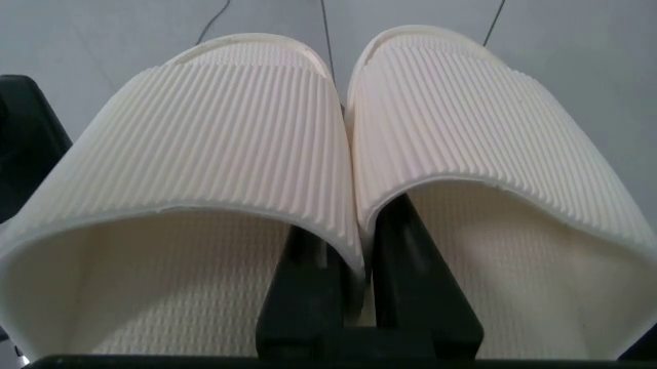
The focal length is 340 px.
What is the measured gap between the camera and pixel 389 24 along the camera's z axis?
16.90 inches

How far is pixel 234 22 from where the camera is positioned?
3.412 ft

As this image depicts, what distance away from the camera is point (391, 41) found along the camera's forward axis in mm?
168

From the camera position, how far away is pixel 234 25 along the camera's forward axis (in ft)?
3.399
